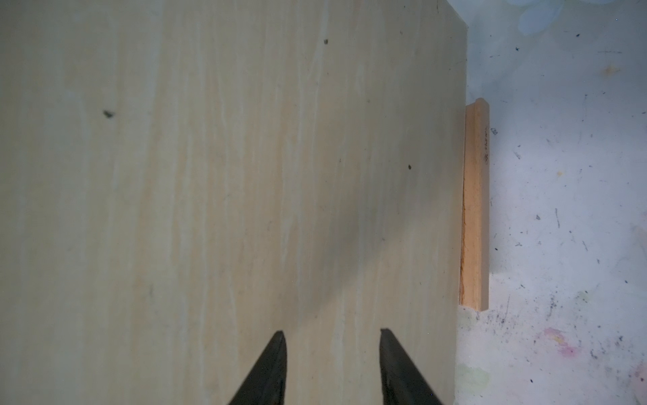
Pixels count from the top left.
Can you estimate how far the point at (287, 192) is from the point at (174, 165)?
a. 51 millimetres
b. 87 millimetres
a.
How far apart, point to point, are the point at (241, 21) and the point at (377, 160)?
a. 106 millimetres
b. 188 millimetres
a.
What distance is the point at (146, 220) from the camera at?
a. 181 millimetres
b. 261 millimetres
c. 87 millimetres
d. 125 millimetres
c.
Under 68 millimetres from the camera, the point at (377, 160)?
a. Yes
b. No
b.
Is the point at (287, 192) at a shallower depth than the point at (171, 225)?
a. No
b. Yes
a.
